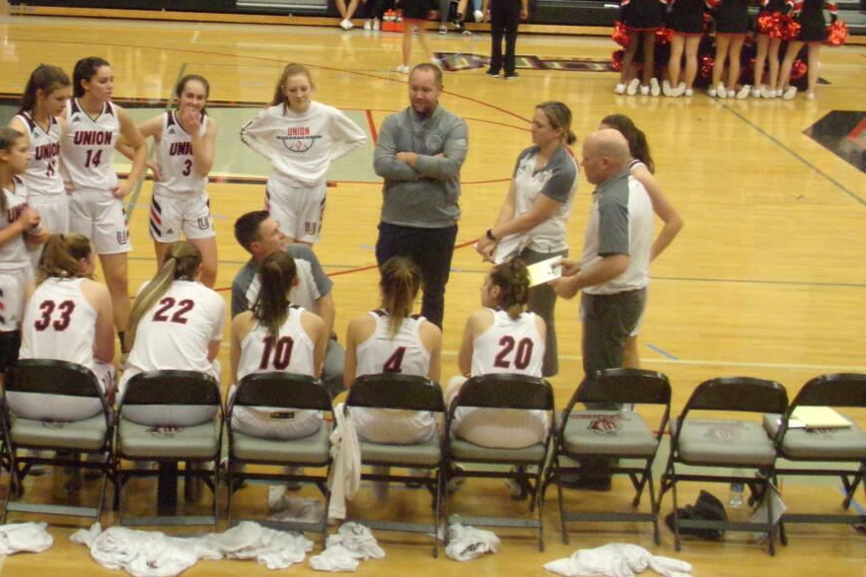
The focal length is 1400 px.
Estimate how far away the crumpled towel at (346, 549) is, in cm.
575.0
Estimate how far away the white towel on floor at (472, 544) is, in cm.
583.6
